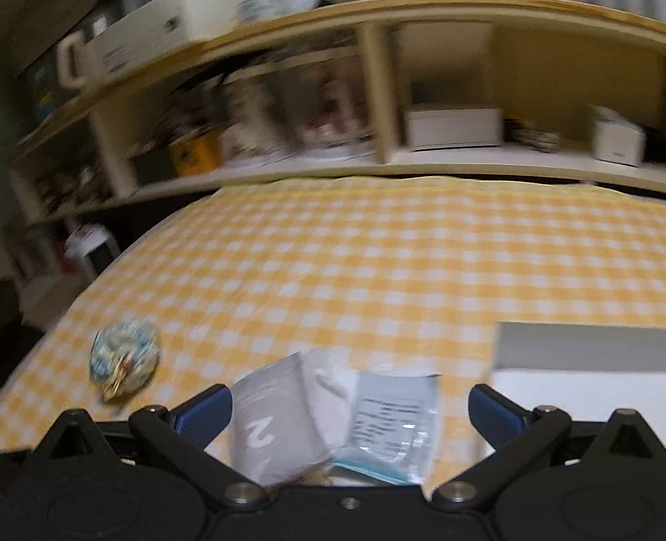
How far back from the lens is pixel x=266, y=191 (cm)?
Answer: 64.3 centimeters, roughly.
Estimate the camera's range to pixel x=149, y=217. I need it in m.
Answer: Its depth is about 0.872 meters.
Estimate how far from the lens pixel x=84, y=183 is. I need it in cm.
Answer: Roughly 90.0 centimeters from the viewpoint.
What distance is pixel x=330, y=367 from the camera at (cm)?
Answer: Depth: 31.5 centimeters.
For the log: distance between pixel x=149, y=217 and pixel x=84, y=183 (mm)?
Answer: Approximately 297 millimeters.
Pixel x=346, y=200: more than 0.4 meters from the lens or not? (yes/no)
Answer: Yes
